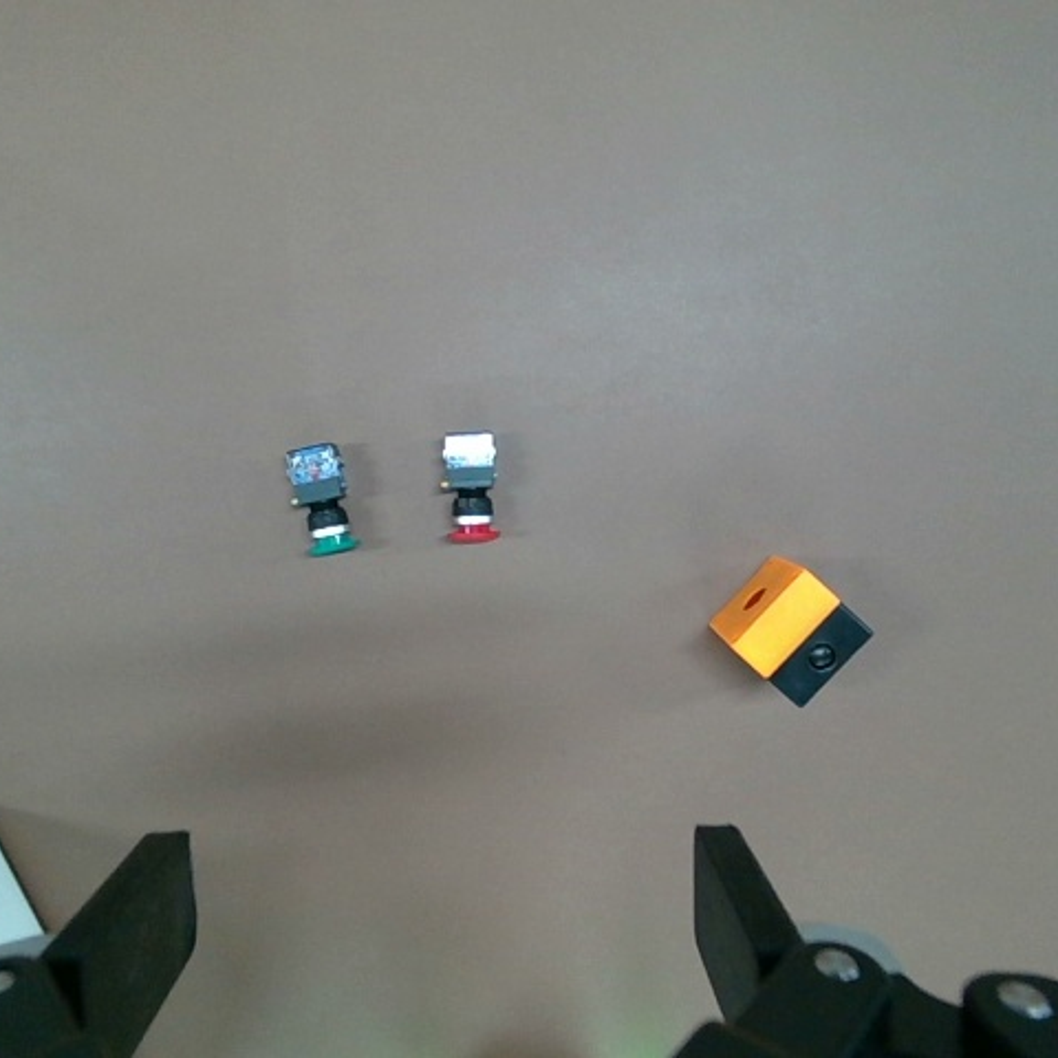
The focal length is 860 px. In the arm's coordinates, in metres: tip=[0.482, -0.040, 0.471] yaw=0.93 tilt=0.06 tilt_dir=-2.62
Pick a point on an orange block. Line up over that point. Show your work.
Orange block: at (783, 605)
Going straight down, the gripper lands at: (514, 552)
Error right in the picture ≈ 0.180 m
Error up in the picture ≈ -0.027 m
Picture right, in the arm's axes = (cos(yaw), sin(yaw)) = (cos(0.93), sin(0.93)) = (0.598, 0.802)
Picture up, in the arm's axes = (-sin(yaw), cos(yaw)) = (-0.802, 0.598)
Move = error right × picture right + error up × picture up = 0.180 × (0.598, 0.802) + (-0.027) × (-0.802, 0.598) = (0.129, 0.128) m
Goal = tip + move = (0.482, -0.040) + (0.129, 0.128) = (0.611, 0.088) m
Distance to move = √(0.129² + 0.128²) = 0.182 m
Lined up already (within 0.02 m)? 0.182 ≥ 0.02, so no
